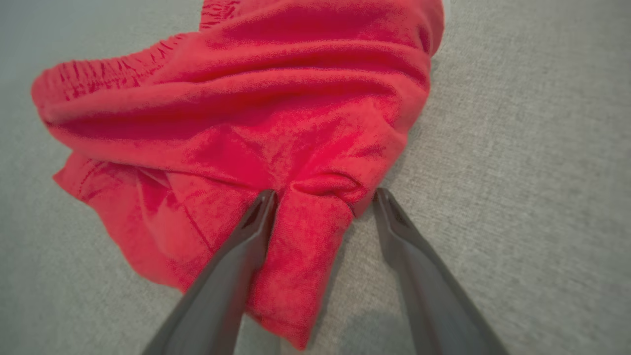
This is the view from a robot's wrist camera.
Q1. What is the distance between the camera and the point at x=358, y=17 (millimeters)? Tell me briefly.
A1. The point at x=358, y=17 sits 99mm from the camera.

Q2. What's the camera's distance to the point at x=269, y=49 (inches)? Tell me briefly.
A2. The range from the camera to the point at x=269, y=49 is 4.2in.

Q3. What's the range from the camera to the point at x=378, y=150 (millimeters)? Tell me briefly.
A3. In this image, the depth of the point at x=378, y=150 is roughly 94mm.

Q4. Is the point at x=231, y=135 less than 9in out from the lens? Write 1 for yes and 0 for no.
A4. 1

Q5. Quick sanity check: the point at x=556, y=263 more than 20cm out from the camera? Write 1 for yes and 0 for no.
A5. 0

